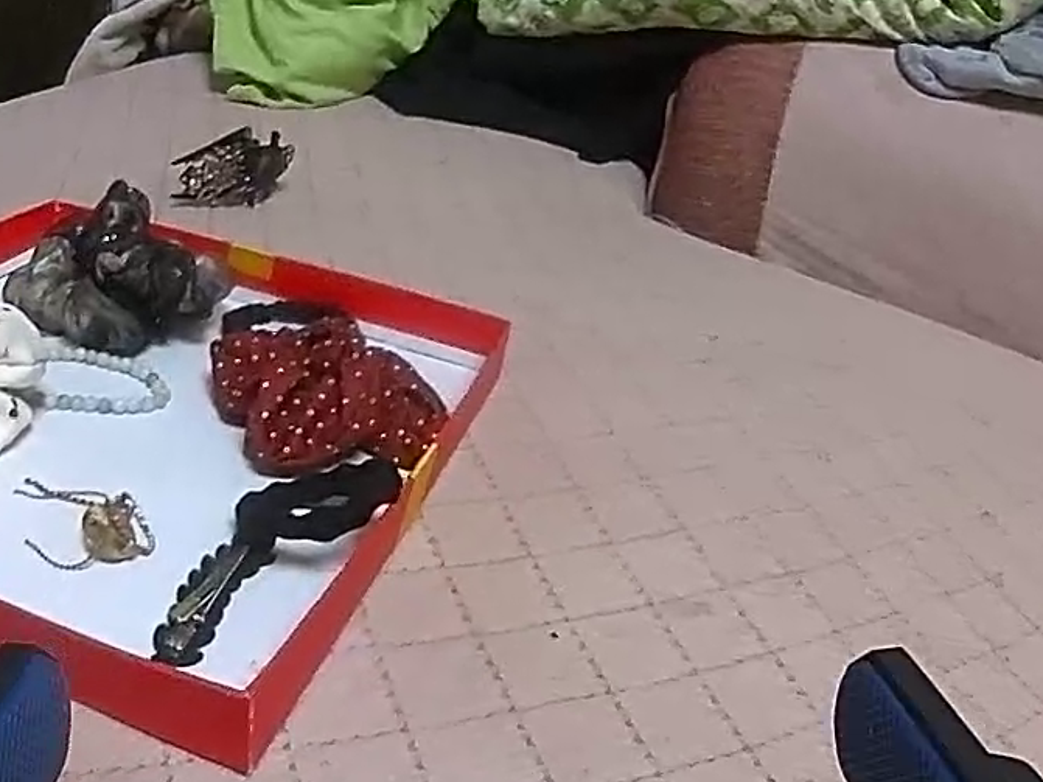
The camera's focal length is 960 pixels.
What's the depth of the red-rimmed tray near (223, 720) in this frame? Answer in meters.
0.227
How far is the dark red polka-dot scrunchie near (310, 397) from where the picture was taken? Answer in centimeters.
34.9
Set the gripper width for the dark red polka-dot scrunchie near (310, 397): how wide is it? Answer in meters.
0.087
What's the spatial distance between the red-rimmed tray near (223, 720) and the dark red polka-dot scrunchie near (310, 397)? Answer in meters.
0.147
